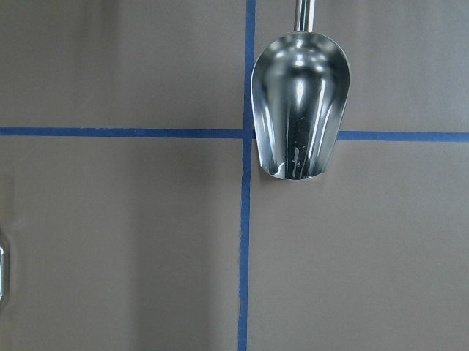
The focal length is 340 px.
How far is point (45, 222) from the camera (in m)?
0.387
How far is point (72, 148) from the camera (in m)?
0.386
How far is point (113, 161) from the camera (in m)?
0.383
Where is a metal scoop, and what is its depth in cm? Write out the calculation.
Position in the image: (300, 102)
Edge pixels: (250, 89), (348, 89)
Span in the image = 348 - 250 = 98 px
True span ≈ 9.5 cm
Depth = focal length · true span / span in the image = 340 · 9.5 / 98 = 33.0 cm
